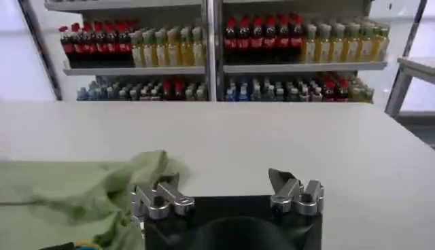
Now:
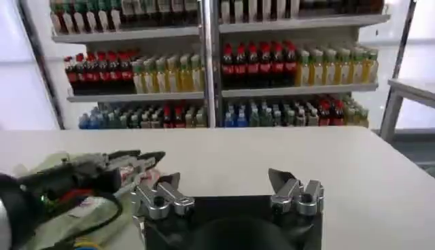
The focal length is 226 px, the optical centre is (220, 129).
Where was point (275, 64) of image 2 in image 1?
[280, 39]
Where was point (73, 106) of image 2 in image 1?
[70, 79]
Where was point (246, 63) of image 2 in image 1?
[249, 37]
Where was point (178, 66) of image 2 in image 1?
[178, 38]
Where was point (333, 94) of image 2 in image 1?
[338, 73]
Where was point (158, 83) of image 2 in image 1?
[157, 56]
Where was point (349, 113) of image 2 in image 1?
[354, 92]
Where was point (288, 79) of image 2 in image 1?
[293, 56]
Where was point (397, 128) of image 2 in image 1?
[402, 109]
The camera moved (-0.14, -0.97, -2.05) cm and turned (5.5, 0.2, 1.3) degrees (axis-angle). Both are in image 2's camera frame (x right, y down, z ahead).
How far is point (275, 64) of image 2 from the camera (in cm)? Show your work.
Same point in image 1: (280, 39)
Lens distortion: small
Without the rotation = (280, 39) rotated by (-5.5, -0.2, -1.3) degrees = (275, 62)
Disparity in y = 62 - 64 = -2 px, too small to triangulate
Estimated depth: about 128.6 cm
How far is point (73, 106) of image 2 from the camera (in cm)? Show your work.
Same point in image 1: (70, 79)
Lens distortion: small
Without the rotation = (70, 79) rotated by (-5.5, -0.2, -1.3) degrees = (70, 105)
Disparity in x = 70 - 73 = -3 px, too small to triangulate
Estimated depth: about 212.4 cm
